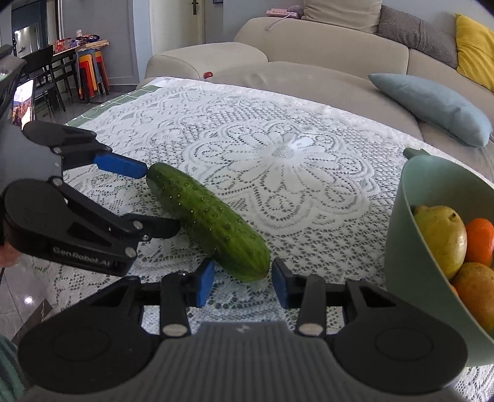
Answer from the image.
> Which direction should the yellow pear at 441,226 be nudged, right or left, to bring it sideways toward the dark green cucumber at 223,235 in the picture?
Left
> With col = 1 - int(2 * x / width), which index would the green bowl at 431,180 get, column 0 or column 1?
Column 0
> Wedging a spacer between the dark green cucumber at 223,235 and the yellow pear at 441,226, should it be placed just left or right of the yellow pear at 441,226 in the image?
Left
